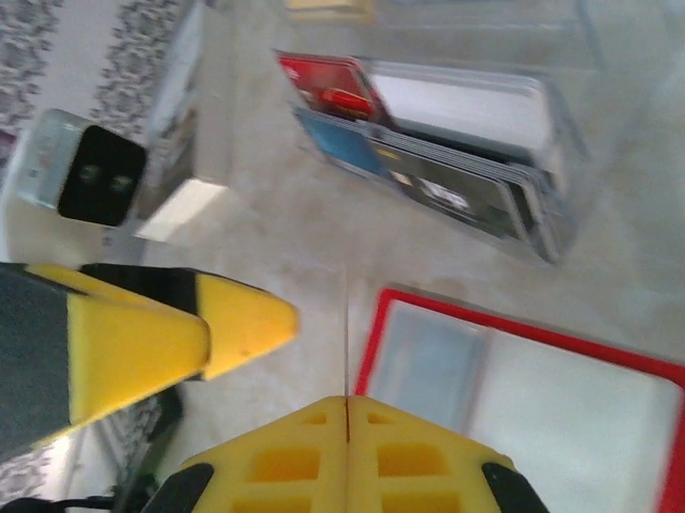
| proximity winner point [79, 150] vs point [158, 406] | point [79, 150] |
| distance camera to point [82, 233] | 0.195 metres |
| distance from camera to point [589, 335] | 0.174 metres |
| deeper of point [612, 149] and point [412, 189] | point [412, 189] |
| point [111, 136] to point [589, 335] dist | 0.221 metres |
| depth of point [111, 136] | 0.183 metres |
